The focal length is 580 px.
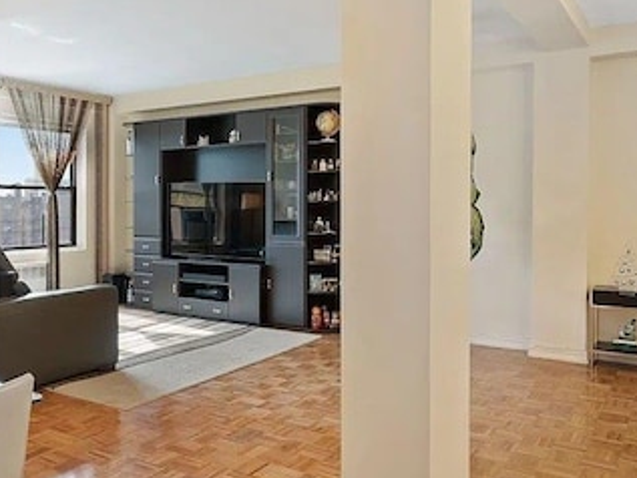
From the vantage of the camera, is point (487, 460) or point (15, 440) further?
point (487, 460)

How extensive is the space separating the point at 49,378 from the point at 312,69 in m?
3.83

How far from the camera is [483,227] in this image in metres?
5.35

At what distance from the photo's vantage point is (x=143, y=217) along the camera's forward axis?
702cm

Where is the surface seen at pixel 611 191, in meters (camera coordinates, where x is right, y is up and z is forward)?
(2.43, 0.40, 4.90)

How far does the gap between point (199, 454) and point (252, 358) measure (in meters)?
1.87

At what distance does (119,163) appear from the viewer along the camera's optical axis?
7554 mm

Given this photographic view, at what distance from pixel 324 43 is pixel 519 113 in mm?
1835

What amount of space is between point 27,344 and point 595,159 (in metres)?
4.62

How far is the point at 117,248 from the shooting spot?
7610mm

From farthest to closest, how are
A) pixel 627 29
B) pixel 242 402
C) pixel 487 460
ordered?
1. pixel 627 29
2. pixel 242 402
3. pixel 487 460

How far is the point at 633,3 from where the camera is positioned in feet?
13.3

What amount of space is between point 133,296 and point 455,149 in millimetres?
5941

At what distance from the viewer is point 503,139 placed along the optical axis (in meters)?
5.25

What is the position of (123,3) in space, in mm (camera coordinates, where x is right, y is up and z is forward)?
(-1356, 1642, 3903)

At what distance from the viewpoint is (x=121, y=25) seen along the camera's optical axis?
173 inches

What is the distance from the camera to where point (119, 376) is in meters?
4.23

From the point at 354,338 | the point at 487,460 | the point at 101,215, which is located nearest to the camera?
the point at 354,338

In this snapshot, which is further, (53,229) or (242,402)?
(53,229)

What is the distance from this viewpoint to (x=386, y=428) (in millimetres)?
1913

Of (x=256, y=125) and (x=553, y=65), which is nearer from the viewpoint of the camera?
(x=553, y=65)

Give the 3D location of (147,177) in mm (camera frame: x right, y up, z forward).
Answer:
(-2092, 756, 6963)

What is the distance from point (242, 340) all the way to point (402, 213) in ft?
12.7
